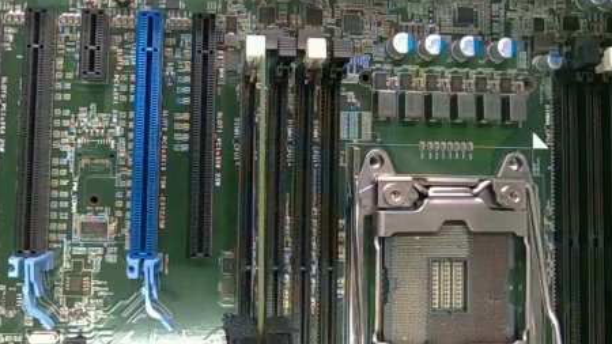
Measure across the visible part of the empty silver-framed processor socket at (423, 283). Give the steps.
Actual size ≈ 7.9 cm
Opposite edges: (347, 281), (549, 287)
Size in the image = sqrt((549 - 347)^2 + (287 - 281)^2) = 202 px
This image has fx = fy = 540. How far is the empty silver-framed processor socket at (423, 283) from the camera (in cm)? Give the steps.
Distance = focal length * actual size / size in the image = 540 * 7.9 / 202 = 21.1 cm
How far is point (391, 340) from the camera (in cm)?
20.1
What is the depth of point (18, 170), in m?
0.20
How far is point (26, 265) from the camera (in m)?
0.18
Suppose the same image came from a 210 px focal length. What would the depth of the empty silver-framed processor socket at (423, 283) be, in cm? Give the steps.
Distance = focal length * actual size / size in the image = 210 * 7.9 / 202 = 8.2 cm
